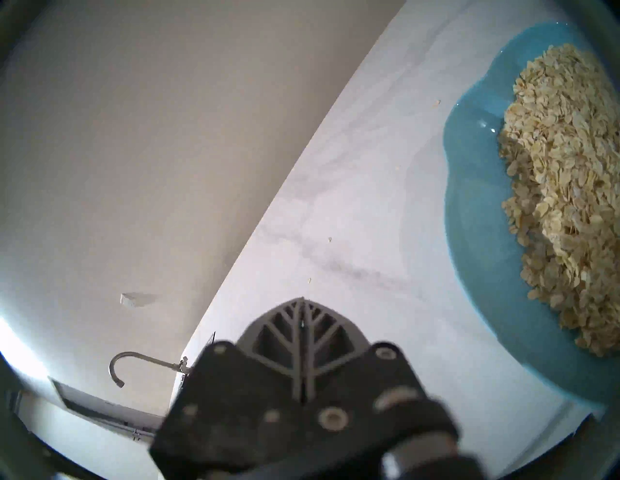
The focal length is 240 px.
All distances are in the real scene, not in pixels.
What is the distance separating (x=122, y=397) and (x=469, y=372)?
9.203 feet

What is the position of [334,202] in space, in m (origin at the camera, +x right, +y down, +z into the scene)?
(0.047, -0.058, 0.390)

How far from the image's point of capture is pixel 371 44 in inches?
26.95

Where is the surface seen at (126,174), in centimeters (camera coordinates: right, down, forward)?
(-68.0, -23.7, 80.6)

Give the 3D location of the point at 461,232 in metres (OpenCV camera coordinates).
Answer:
(0.088, -0.003, 0.126)

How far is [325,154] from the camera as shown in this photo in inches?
20.74

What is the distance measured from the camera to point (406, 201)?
0.800ft

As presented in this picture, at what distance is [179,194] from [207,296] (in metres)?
0.576

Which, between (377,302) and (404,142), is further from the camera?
(404,142)

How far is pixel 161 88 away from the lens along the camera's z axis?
673 millimetres

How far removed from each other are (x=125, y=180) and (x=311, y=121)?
0.737 meters

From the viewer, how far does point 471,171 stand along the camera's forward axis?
14.2cm

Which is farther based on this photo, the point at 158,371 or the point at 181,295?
the point at 158,371

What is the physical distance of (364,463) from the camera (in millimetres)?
37

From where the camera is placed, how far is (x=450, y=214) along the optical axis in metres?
0.132

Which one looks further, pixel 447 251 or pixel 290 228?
pixel 290 228

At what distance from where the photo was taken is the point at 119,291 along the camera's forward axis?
43.90 inches

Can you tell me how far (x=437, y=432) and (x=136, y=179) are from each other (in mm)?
1065

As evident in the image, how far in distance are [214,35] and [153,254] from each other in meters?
0.908

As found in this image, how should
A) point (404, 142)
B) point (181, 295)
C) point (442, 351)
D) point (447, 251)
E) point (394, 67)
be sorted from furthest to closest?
1. point (181, 295)
2. point (394, 67)
3. point (404, 142)
4. point (447, 251)
5. point (442, 351)

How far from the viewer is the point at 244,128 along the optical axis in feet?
2.588

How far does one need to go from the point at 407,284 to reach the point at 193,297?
124.0cm

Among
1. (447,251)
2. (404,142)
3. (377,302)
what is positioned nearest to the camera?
(447,251)
